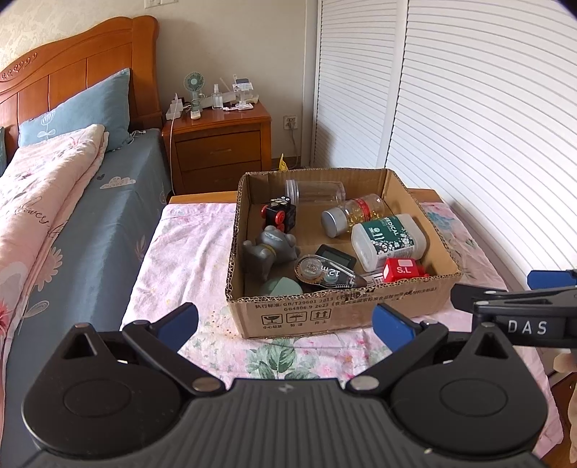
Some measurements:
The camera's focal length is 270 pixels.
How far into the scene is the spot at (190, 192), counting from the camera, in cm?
Around 120.4 cm.
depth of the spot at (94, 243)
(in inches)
20.5 in from the camera.
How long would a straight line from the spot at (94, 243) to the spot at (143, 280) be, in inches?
Around 12.4 in.
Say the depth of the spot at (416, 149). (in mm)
Around 668 mm.
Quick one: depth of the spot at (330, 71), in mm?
About 1115 mm.
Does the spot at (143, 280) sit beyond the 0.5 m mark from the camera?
No.
